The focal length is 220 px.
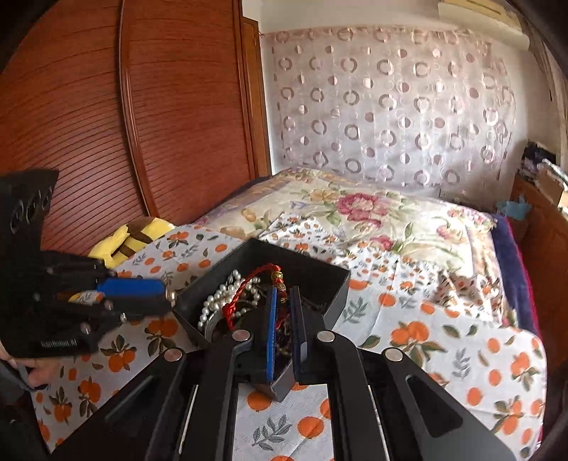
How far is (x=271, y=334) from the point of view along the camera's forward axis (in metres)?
0.082

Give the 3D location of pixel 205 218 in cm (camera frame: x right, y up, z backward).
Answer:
(-32.7, 9.0, -88.8)

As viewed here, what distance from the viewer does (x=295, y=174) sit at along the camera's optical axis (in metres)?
1.320

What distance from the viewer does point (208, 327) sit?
19.4 centimetres

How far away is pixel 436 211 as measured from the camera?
0.904 meters

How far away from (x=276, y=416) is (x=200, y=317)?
0.394 feet

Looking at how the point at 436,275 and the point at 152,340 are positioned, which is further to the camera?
the point at 436,275

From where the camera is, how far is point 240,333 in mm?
79

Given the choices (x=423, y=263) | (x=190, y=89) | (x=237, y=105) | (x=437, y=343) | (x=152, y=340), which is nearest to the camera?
(x=437, y=343)

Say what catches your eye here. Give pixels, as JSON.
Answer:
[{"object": "red braided cord bracelet", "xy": [229, 308]}]

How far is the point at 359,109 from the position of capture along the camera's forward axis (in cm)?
156.1

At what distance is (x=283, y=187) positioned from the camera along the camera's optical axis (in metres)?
1.175

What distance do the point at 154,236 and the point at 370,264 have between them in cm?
66.5

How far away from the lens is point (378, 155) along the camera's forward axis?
1.704m

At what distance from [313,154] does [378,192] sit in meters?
1.107

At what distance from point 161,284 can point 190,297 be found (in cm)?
5.2

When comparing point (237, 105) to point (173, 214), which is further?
point (237, 105)

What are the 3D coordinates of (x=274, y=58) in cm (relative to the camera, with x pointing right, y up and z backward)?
(-8.4, 179.9, -162.3)
